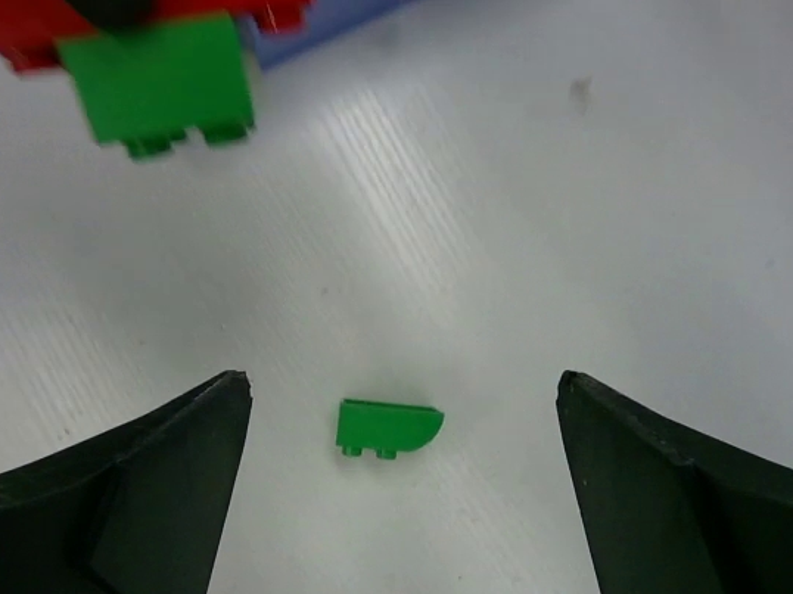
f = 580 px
Would moving the red lego at [14, 16] left or right bring it to the horizontal centre of the image?
Right
Is the green lego at [151, 83] placed to the right of the hand? Reply YES or NO.
NO
Will moving the gripper forward by 0.033 meters overshoot the red lego at [14, 16] at the fingertips? Reply YES or NO.
YES
